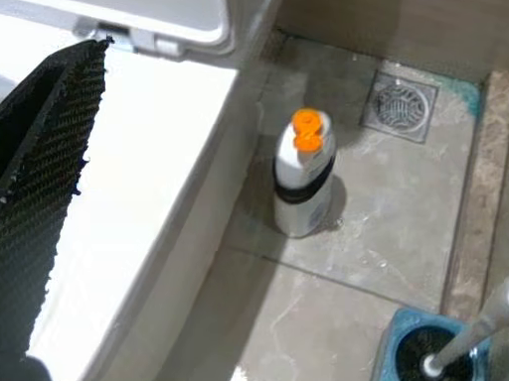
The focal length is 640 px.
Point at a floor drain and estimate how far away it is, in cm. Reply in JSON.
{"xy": [398, 106], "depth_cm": 97.2}
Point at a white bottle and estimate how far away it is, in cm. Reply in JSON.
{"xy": [305, 146], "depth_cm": 64.4}
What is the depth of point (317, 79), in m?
0.990
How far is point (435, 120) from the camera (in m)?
0.963
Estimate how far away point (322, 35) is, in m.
1.001
